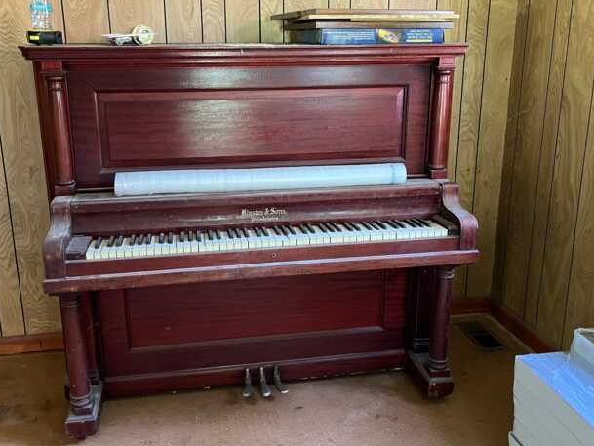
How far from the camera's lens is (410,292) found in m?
2.45

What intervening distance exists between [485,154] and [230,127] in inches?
53.7

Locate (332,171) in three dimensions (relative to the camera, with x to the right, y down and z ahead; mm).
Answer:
(128, -189, 2113)

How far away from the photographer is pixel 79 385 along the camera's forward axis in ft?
6.75

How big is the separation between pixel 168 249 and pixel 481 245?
176 centimetres

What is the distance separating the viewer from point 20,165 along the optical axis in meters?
2.41

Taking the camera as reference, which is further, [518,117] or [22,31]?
[518,117]

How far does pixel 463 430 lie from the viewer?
217cm

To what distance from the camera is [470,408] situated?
7.55 ft

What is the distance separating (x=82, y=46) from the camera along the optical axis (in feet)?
6.04

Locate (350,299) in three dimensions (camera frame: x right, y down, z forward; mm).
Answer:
(220, 313, 2410)

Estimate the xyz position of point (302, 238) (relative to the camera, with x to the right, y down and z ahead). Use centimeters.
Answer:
(2, 5, 194)

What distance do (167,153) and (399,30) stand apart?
95 cm

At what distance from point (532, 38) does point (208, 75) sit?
1.49m

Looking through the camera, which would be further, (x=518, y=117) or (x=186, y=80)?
(x=518, y=117)

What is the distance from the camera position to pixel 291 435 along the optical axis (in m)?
2.13

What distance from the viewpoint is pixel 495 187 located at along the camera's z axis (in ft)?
9.48

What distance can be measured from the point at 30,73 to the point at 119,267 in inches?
40.9

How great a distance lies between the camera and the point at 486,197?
9.50 ft

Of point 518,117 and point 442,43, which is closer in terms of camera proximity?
point 442,43

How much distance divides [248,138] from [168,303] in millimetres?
716
